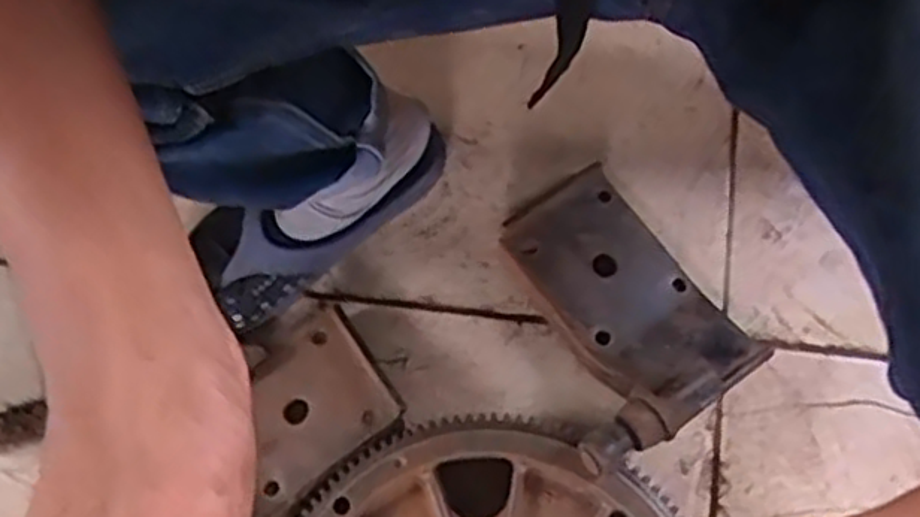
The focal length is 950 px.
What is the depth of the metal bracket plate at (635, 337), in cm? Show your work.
Endpoints: (519, 211), (690, 421)
Actual size ~ 20.4 cm
Apparent size = sqrt((690 - 519)**2 + (421 - 211)**2) = 271 px
Depth = focal length * actual size / apparent size = 950 * 20.4 / 271 = 71.5 cm
